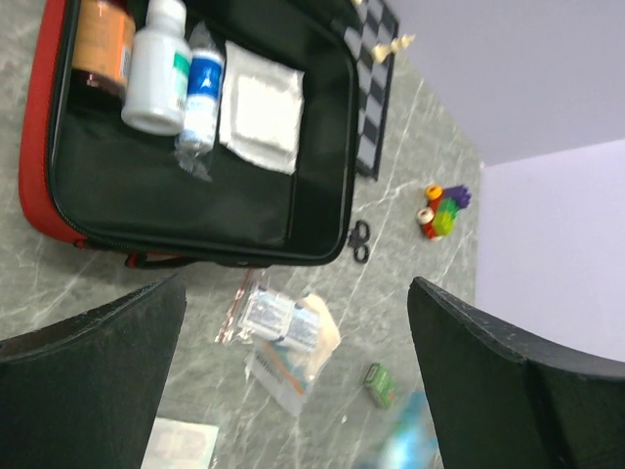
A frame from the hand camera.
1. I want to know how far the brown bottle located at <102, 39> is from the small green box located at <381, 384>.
49.8 centimetres
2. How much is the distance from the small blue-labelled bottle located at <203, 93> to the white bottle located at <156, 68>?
4.6 centimetres
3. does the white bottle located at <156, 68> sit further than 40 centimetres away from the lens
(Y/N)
N
